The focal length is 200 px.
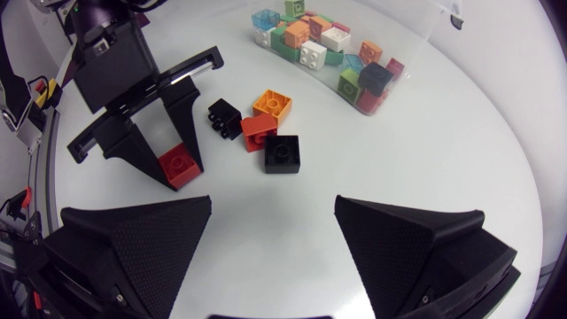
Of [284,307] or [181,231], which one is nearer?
[181,231]

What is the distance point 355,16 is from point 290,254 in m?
0.22

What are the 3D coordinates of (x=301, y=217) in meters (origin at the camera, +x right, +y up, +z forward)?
(0.024, -0.062, 0.175)

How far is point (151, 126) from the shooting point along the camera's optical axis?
0.744 feet

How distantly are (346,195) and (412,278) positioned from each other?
0.494 ft

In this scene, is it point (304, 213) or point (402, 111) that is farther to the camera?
point (402, 111)

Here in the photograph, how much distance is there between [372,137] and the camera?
0.714 feet

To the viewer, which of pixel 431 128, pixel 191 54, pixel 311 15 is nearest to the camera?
pixel 311 15

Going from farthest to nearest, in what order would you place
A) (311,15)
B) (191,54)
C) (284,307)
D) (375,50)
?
(191,54) > (311,15) > (375,50) > (284,307)

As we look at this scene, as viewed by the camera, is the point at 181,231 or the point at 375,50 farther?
the point at 375,50

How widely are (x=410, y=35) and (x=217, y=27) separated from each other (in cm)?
36.3

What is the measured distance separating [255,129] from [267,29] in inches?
6.87

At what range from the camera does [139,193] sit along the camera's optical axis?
0.598 ft

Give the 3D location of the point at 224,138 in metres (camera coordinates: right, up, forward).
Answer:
(-0.055, 0.011, 0.212)

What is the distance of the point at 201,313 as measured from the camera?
0.13 m

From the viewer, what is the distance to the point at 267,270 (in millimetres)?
151

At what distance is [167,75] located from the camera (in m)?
0.14

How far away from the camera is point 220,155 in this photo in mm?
206

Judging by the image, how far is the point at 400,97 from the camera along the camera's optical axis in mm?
253

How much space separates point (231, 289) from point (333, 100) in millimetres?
239

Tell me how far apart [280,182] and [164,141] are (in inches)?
5.72

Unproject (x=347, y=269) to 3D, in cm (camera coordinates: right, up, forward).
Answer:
(6.5, -10.8, 14.9)

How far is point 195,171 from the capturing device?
18.2 cm
